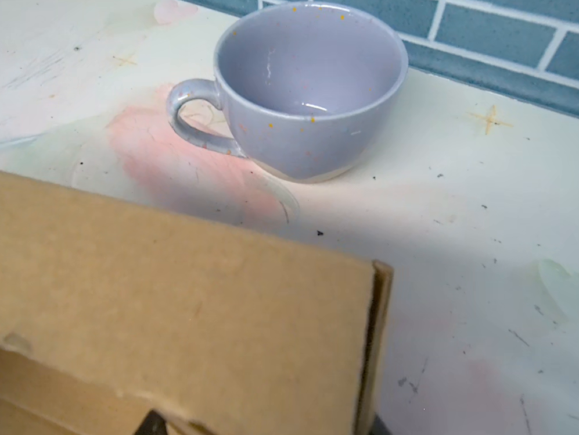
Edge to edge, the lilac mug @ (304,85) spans 11 centimetres.
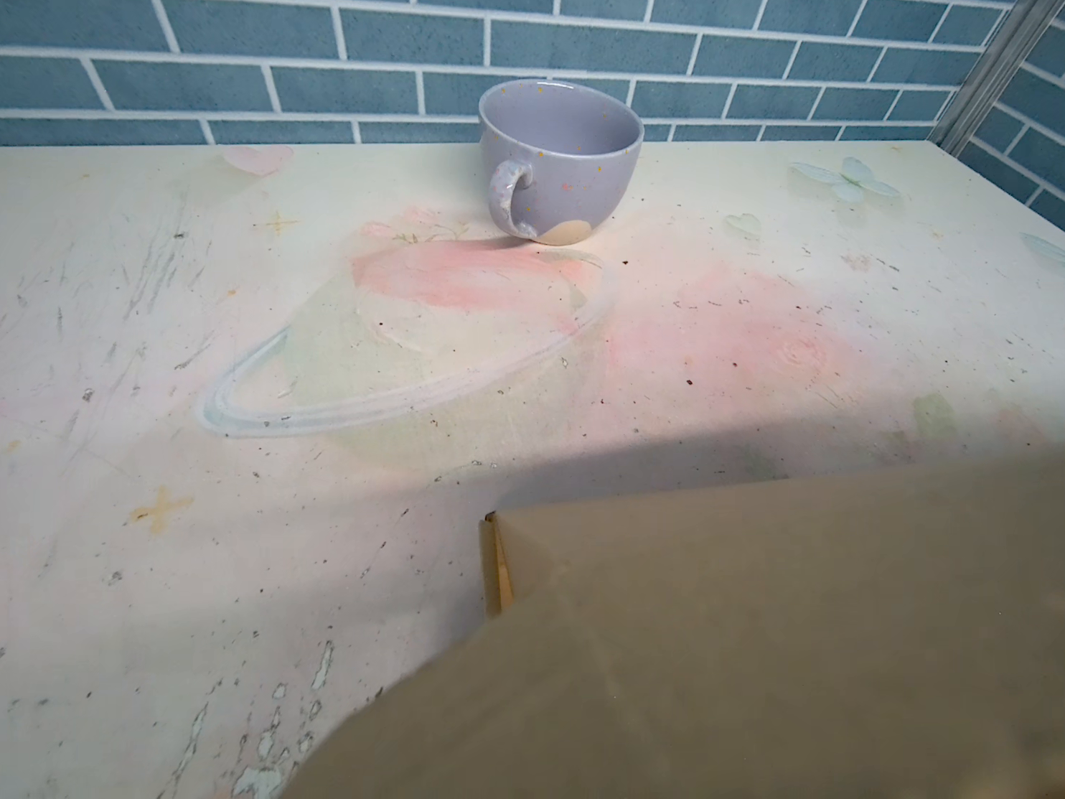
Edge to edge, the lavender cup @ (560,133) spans 11 centimetres.
